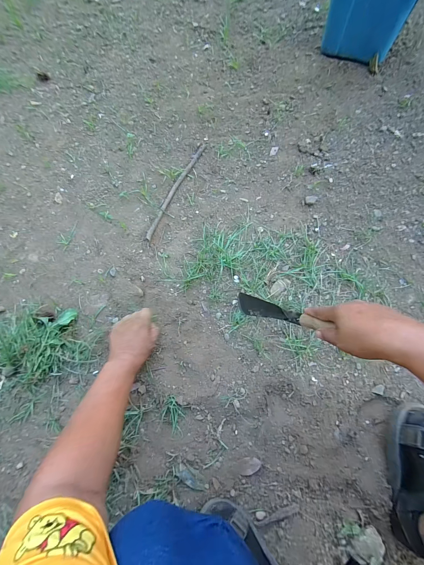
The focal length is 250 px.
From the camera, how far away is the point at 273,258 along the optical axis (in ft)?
1.914

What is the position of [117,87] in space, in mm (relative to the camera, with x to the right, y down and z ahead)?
(-274, -568, 741)

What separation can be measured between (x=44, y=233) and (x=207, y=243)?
0.393 meters

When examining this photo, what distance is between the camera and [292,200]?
2.074 ft

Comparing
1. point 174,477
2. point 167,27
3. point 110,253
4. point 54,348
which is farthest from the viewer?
point 167,27

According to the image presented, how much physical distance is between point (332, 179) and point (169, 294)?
1.624 ft

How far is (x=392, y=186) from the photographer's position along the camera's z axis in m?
0.638

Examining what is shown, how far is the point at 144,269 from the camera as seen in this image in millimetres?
597

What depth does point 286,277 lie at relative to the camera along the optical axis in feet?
1.884

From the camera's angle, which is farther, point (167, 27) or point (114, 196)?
point (167, 27)

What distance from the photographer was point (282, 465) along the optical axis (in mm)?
490

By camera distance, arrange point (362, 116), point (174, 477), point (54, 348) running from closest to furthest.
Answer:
point (174, 477), point (54, 348), point (362, 116)

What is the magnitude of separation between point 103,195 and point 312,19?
884mm

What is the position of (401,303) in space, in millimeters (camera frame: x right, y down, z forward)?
(422, 47, 567)

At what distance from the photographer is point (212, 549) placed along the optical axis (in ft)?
0.738

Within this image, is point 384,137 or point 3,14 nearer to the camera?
point 384,137

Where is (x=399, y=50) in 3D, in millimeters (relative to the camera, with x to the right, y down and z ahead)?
(555, -688, 754)

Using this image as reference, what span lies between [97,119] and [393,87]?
826 millimetres

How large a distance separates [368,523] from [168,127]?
38.84 inches

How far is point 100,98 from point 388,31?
783 mm

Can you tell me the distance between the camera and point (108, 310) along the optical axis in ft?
1.876

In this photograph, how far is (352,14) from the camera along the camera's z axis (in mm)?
651

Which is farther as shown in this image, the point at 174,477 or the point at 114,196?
the point at 114,196
